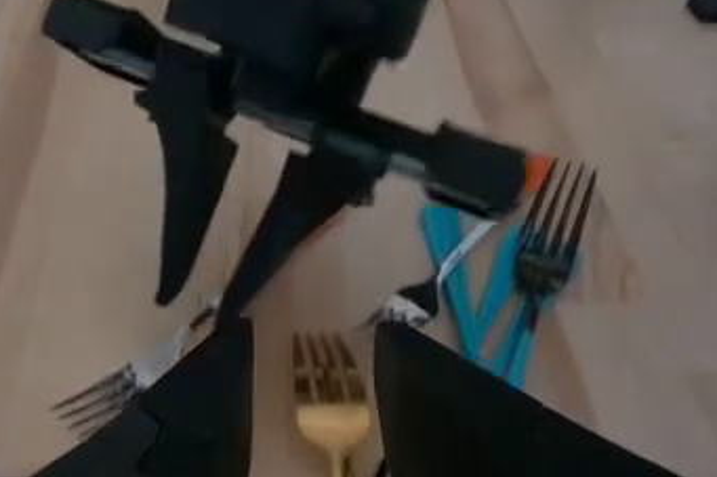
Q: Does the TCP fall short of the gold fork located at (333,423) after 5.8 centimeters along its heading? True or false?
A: True.
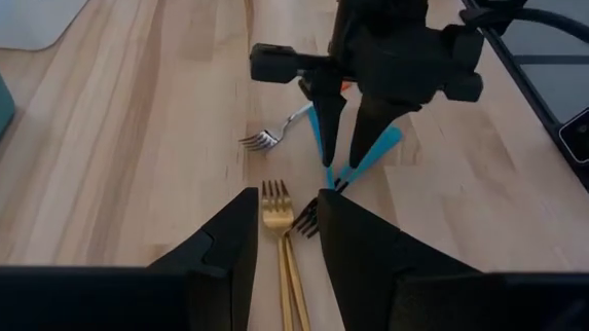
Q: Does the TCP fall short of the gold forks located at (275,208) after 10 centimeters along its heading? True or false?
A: True.
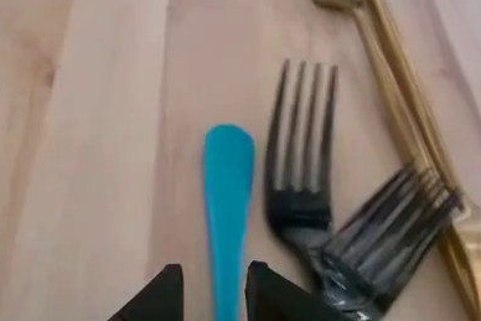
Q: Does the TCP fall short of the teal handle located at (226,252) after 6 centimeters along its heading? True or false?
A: False.
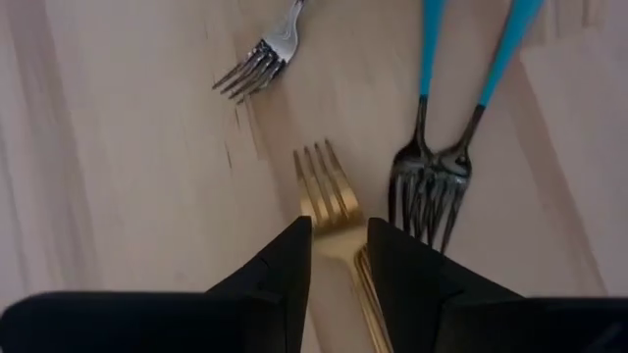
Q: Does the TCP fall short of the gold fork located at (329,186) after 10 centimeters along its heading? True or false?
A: False.
